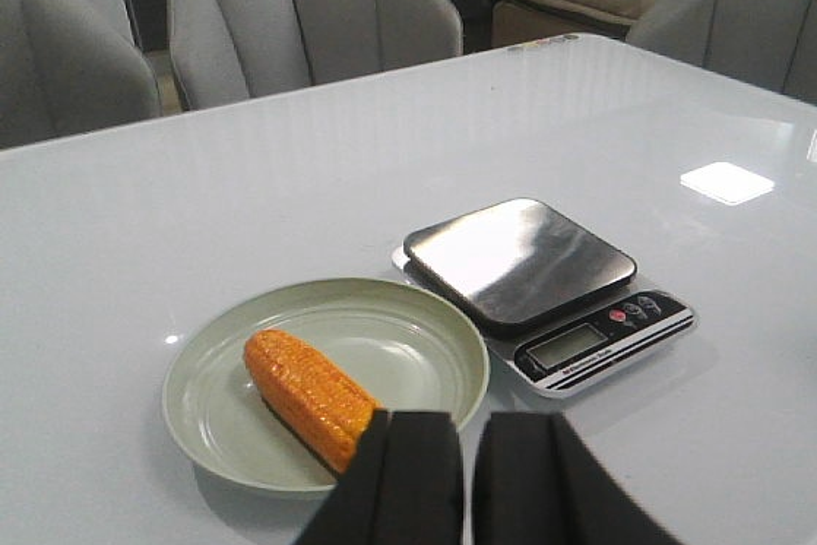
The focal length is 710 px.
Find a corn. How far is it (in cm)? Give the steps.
Position in the image: (310, 398)
Edges: (282, 421), (334, 363)
Apparent size = sqrt((334 - 282)^2 + (421 - 363)^2) = 78 px
Physical size ≈ 4.4 cm
Distance from the camera = focal length * physical size / apparent size = 710 * 4.4 / 78 = 40.1 cm
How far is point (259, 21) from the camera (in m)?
1.154
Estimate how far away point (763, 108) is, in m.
0.897
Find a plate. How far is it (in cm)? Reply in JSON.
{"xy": [426, 344], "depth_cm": 49.1}
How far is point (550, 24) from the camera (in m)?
1.837
